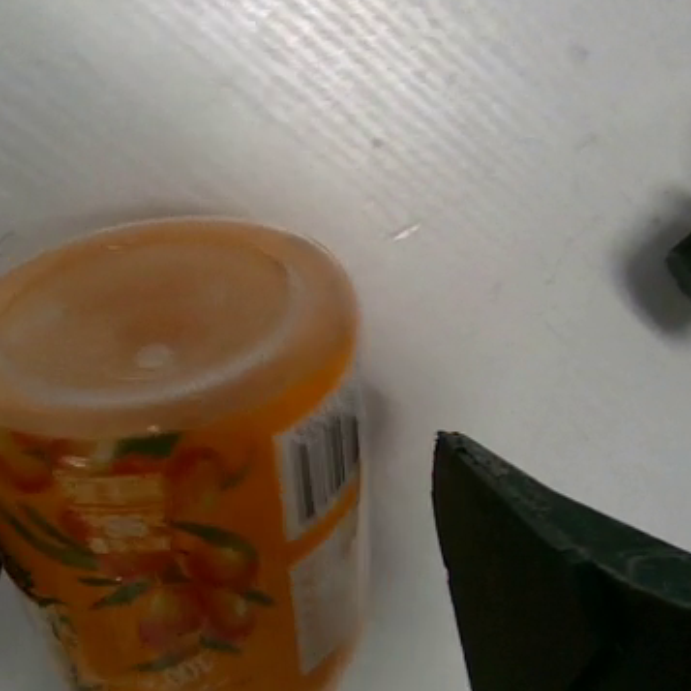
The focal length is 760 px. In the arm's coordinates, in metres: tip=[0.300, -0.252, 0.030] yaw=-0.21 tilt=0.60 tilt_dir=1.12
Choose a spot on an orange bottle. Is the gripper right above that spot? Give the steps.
Orange bottle: pixel (167, 488)
Spot straight below the gripper: (221, 446)
Gap right in the image ≈ -0.012 m
Gap up in the image ≈ 0.015 m, after correcting for the viewing angle (in raw pixels, the point is below the landing spot)
Image right, in the arm's axes = (cos(yaw), sin(yaw)) = (cos(-0.21), sin(-0.21)) = (0.978, -0.208)
Image up, in the arm's axes = (-sin(yaw), cos(yaw)) = (0.208, 0.978)
Move = gap right × image right + gap up × image up = -0.012 × (0.978, -0.208) + 0.015 × (0.208, 0.978) = (-0.009, 0.017) m
Target = tip + move = (0.300, -0.252) + (-0.009, 0.017) = (0.291, -0.235) m
Length of the move = √((-0.009)² + 0.017²) = 0.019 m
Lined up (within 0.02 m)? 0.019 < 0.02, so yes
